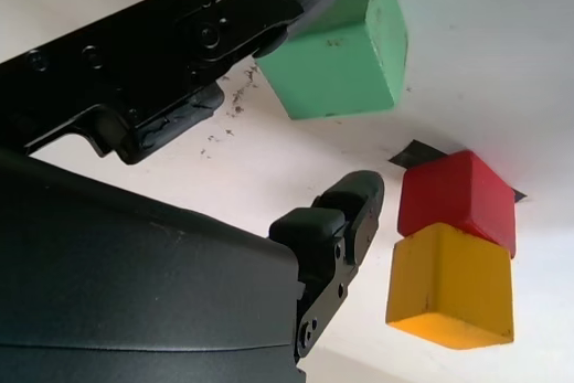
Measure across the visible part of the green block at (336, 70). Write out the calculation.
True span ≈ 6.7 cm
Endpoints: (292, 119), (398, 3)
Span in the image = √((398 − 292)² + (119 − 3)²) = 157 px
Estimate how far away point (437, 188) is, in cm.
25.5
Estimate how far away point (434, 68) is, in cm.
21.4
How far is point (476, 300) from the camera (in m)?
0.219
